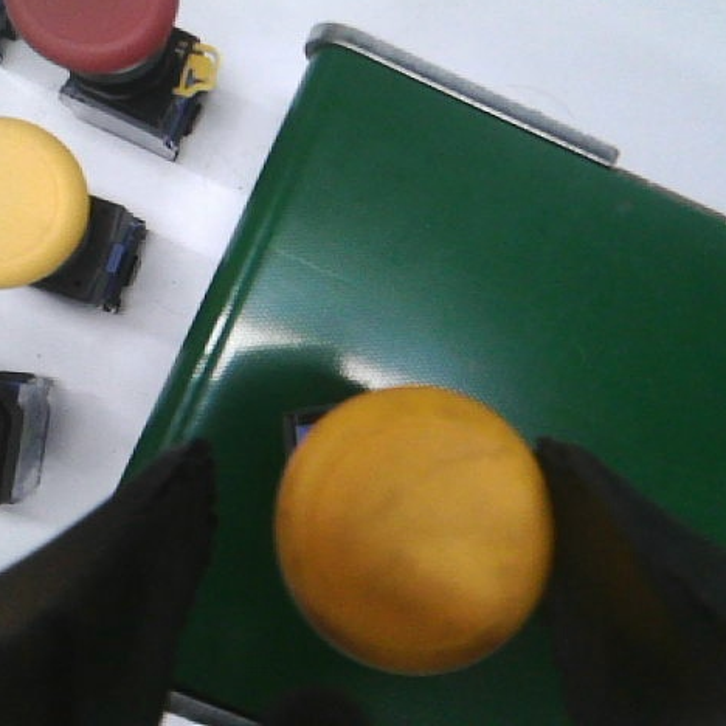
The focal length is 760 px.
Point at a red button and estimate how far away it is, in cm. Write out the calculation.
Location: (92, 27)
Edges: (16, 27), (171, 27)
Size in pixels = 171 − 16 = 155 px
Actual size ≈ 3.4 cm
Distance = focal length × actual size / size in pixels = 760 × 3.4 / 155 = 16.7 cm
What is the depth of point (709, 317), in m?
0.192
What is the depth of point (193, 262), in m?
0.248
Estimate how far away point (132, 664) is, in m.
0.086
